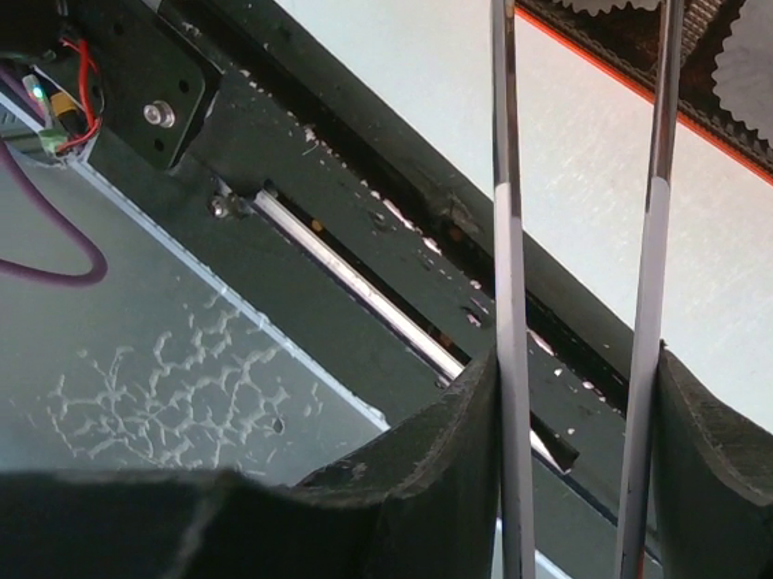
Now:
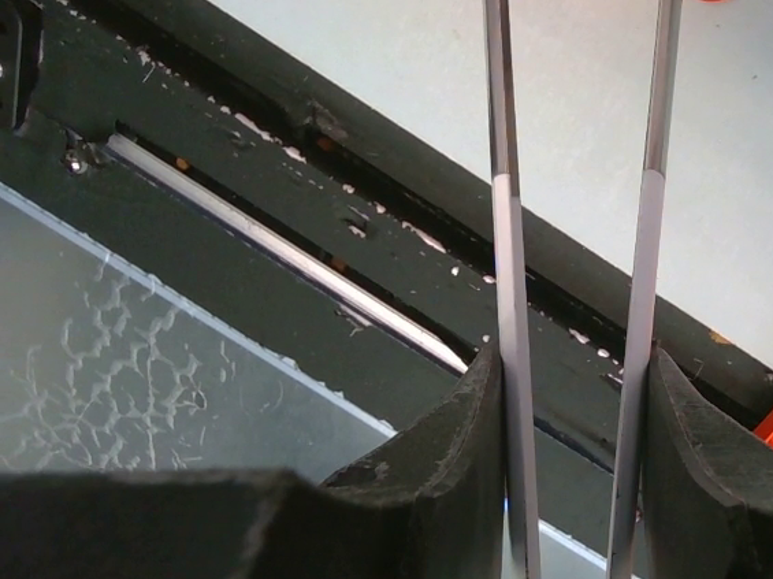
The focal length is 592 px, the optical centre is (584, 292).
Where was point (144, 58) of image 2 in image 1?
[309, 135]
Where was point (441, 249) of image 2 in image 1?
[549, 351]
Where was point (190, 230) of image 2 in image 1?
[312, 286]
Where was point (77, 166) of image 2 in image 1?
[219, 211]
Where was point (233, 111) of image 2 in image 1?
[382, 197]
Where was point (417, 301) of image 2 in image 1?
hidden
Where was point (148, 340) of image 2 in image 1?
[242, 366]
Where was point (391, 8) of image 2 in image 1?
[558, 149]
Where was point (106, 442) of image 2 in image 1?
[172, 442]
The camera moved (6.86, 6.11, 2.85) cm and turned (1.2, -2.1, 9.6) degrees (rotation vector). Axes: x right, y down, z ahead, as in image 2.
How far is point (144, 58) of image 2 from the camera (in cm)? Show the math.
Same point in image 1: (309, 135)
Lens distortion: small
Corrected for the turn = (309, 135) rotated by (-1.2, 2.1, -9.6) degrees = (315, 196)
Shift in x = 315 − 144 = 171 px
Pixels from centre = 315 − 584 = -269 px
Depth = (focal length × move right − pixels from centre × move ahead) / shift = (592 × 6.86 − (-269) × 2.85) / 171 = (4061.12 − (-766.65)) / 171 = 4827.77 / 171 = 28.2 cm
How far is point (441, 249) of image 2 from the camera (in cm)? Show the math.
Same point in image 1: (549, 351)
Lens distortion: small
Corrected for the turn = (549, 351) rotated by (-1.2, 2.1, -9.6) degrees = (582, 367)
Shift in x = 582 − 441 = 141 px
Pixels from centre = 582 − 584 = -2 px
Depth = (focal length × move right − pixels from centre × move ahead) / shift = (592 × 6.86 − (-2) × 2.85) / 141 = (4061.12 − (-5.7)) / 141 = 4066.82 / 141 = 28.8 cm
